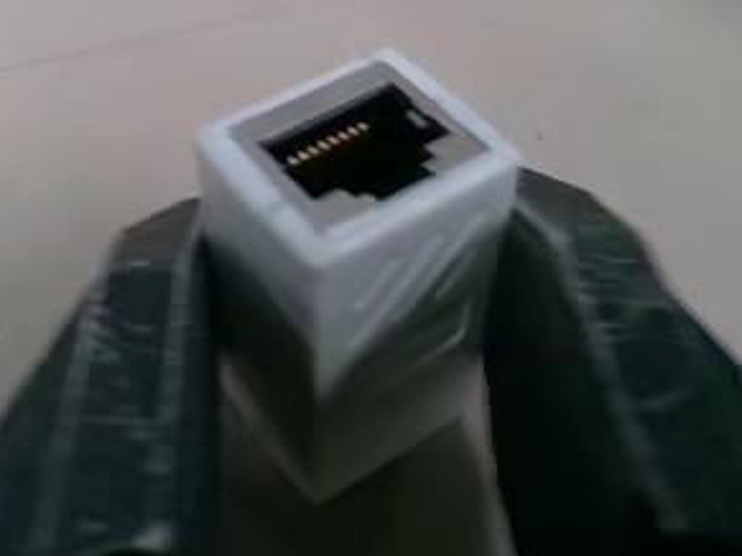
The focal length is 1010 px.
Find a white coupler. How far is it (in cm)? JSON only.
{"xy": [353, 233], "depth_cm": 7.6}
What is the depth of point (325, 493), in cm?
8.2
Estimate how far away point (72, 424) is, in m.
0.067
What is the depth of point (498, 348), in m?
0.092
